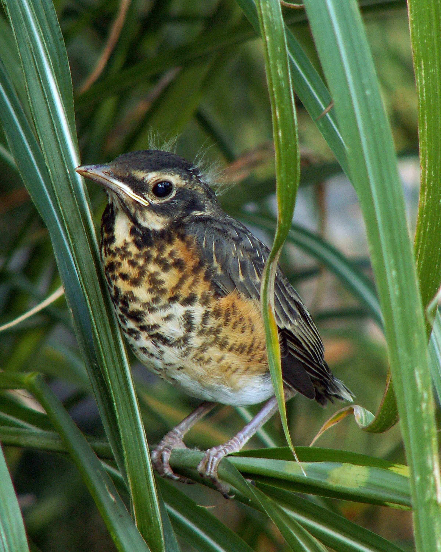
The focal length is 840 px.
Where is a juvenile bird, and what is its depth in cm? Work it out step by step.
Position in the image: (200, 298)
Edge pixels: (123, 155), (266, 420)
Span in pixels = √((266 - 123)² + (420 - 155)²) = 301 px
Physical span ≈ 12.0 cm
Depth = focal length × physical span / span in pixels = 840 × 12.0 / 301 = 33.5 cm
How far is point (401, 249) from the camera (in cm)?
21.2
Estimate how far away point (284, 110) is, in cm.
22.5
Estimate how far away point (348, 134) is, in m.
0.213
